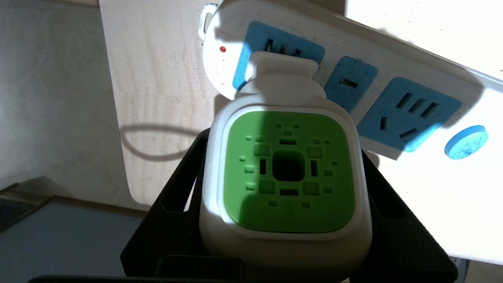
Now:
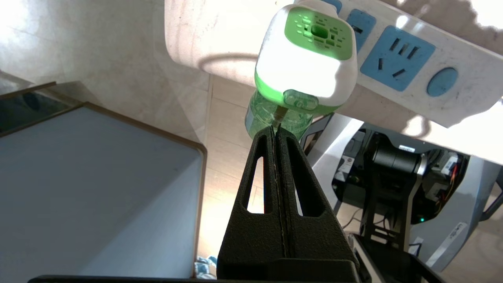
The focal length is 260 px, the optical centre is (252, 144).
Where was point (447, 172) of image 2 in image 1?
hidden
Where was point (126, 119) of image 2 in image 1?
[100, 206]
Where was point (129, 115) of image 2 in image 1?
[102, 202]
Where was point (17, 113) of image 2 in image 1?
out of view
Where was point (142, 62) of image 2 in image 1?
[110, 147]
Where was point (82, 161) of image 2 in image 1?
[54, 268]
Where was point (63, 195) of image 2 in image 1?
out of view
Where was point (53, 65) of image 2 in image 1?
[14, 165]
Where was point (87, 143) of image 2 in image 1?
[58, 245]
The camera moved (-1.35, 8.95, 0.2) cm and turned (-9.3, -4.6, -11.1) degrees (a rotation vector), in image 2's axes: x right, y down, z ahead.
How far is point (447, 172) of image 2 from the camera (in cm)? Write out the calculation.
In image 1: hidden, so can't triangulate
Estimated depth ≈ 78.2 cm
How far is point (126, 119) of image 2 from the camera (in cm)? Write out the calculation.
In image 1: (100, 206)
Lens distortion: small
With the camera's turn undone = (100, 206) rotated by (9.3, 4.6, 11.1) degrees = (124, 135)
Disparity in y = 135 − 119 = 16 px
Pixels from centre = 135 − 144 = -9 px
Depth = (focal length × move down − pixels from centre × move ahead) / disparity = (260 × 8.95 − (-9) × 0.2) / 16 = (2327 − (-1.8)) / 16 = 2328.8 / 16 = 145.6 cm
